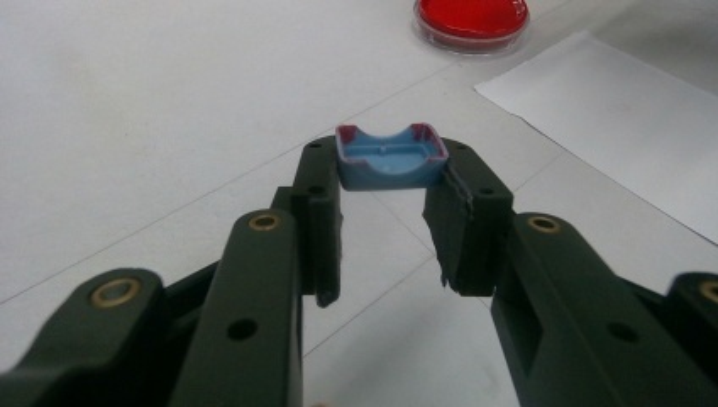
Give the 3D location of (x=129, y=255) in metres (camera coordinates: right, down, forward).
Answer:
(-0.101, 0.022, 0.160)

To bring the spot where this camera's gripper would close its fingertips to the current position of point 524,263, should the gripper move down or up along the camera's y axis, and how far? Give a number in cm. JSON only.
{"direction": "down", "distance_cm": 1.7}

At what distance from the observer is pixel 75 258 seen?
159 mm

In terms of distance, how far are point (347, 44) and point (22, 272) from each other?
219 mm

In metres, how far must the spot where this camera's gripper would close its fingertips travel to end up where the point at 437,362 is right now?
0.07

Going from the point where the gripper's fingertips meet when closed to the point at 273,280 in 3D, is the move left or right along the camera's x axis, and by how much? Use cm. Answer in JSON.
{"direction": "left", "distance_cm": 1.9}

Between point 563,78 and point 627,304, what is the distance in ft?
0.70

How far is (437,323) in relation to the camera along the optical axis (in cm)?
14.3

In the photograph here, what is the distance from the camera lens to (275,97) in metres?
0.22

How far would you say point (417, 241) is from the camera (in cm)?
16.4

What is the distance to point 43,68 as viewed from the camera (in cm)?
24.0

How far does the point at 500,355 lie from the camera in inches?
5.32

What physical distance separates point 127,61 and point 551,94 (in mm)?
275

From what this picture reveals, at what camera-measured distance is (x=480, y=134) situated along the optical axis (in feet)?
0.67

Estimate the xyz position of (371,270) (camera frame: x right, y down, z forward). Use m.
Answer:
(0.005, 0.028, 0.156)

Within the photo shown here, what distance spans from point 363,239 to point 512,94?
0.14m

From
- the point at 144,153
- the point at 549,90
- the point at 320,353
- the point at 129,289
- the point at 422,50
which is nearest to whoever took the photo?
the point at 129,289

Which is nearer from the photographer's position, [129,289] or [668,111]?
[129,289]

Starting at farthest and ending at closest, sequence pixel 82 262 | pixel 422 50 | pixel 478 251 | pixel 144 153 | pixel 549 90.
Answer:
pixel 422 50 > pixel 549 90 > pixel 144 153 > pixel 82 262 > pixel 478 251

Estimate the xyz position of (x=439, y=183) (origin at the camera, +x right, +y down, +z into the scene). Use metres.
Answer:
(0.023, -0.006, 0.105)

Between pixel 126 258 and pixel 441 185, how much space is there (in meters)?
0.14

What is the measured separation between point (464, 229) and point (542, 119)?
0.16m

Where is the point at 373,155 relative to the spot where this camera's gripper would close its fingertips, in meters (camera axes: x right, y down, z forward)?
(0.000, -0.010, 0.005)

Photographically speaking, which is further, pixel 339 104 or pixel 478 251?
pixel 339 104

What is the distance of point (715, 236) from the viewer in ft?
0.54

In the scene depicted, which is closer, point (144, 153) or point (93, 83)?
point (144, 153)

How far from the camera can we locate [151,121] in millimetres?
211
